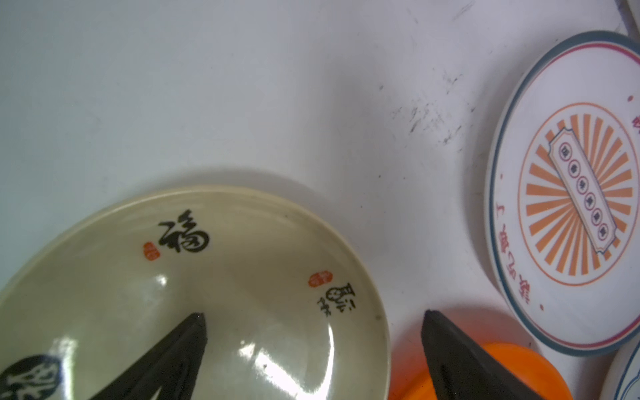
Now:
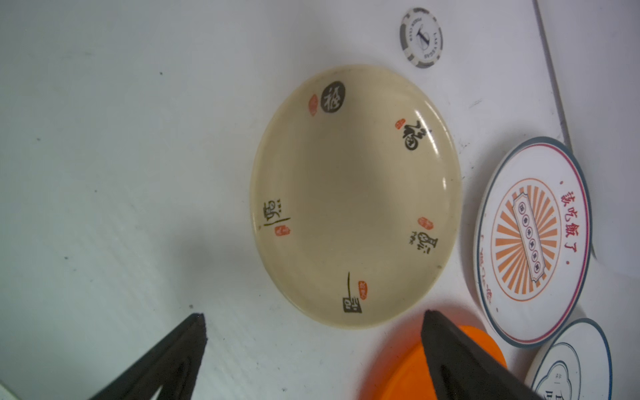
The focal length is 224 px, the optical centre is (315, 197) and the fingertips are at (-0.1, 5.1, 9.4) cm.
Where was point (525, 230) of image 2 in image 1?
[575, 183]
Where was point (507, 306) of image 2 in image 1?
[558, 299]
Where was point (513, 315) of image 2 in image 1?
[568, 309]
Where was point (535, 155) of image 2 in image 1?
[575, 66]
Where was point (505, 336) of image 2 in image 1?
[556, 344]
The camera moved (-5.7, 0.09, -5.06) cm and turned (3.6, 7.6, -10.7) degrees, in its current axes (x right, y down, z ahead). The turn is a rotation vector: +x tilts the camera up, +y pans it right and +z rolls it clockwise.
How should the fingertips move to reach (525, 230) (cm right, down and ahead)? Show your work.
Same point in image 1: (575, 183)
Lens distortion: small
Corrected for the turn = (575, 183) rotated by (-3.6, -7.6, 10.7) degrees = (512, 238)
Shift in x = 512 − 525 = -13 px
Pixels from centre = 512 − 315 = 197 px
Depth = (focal length × move right − pixels from centre × move ahead) ÷ shift = (224 × (-5.7) − 197 × (-5.06)) ÷ (-13) = (-1276.8 − (-996.82)) ÷ (-13) = -279.98 ÷ (-13) = 21.5 cm
Right of the camera ≈ 20.2 cm
Down from the camera ≈ 3.0 cm
Offset = (right, down, depth) − fingertips = (20.2, 3.0, 21.5) − (-0.1, 5.1, 9.4) = (20.3, -2.1, 12.1) cm
Would closing now pinch that exact spot? no
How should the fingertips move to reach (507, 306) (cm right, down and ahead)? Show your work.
Same point in image 1: (558, 299)
Lens distortion: small
Corrected for the turn = (558, 299) rotated by (-3.6, -7.6, 10.7) degrees = (487, 341)
Shift in y = 341 − 306 = 35 px
Pixels from centre = 341 − 197 = 144 px
Depth = (focal length × move down − pixels from centre × move ahead) ÷ shift = (224 × 0.09 − 144 × (-5.06)) ÷ 35 = (20.16 − (-728.64)) ÷ 35 = 748.8 ÷ 35 = 21.4 cm
Right of the camera ≈ 18.5 cm
Down from the camera ≈ 9.8 cm
Offset = (right, down, depth) − fingertips = (18.5, 9.8, 21.4) − (-0.1, 5.1, 9.4) = (18.6, 4.7, 12.0) cm
Would closing now pinch that exact spot? no
